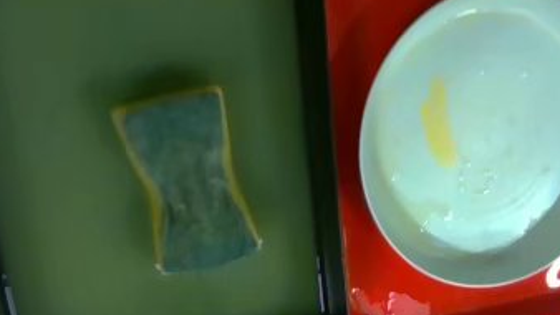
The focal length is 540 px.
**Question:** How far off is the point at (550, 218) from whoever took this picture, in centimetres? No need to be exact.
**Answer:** I'd estimate 35 centimetres.

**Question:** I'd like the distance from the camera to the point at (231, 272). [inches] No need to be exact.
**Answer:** The point at (231, 272) sits about 13 inches away.

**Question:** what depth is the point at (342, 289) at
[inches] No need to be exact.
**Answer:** It's roughly 12 inches from the lens.

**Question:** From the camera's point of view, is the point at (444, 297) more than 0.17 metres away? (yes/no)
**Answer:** yes

